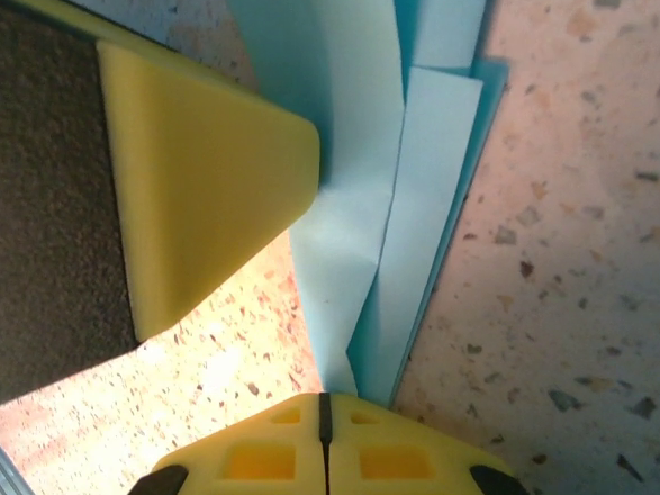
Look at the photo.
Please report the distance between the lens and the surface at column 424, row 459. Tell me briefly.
6.7 cm.
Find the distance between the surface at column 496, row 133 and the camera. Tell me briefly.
6.4 cm.
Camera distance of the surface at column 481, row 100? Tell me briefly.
Around 6.4 cm.
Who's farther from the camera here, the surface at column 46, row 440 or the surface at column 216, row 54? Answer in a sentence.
That would be the surface at column 46, row 440.
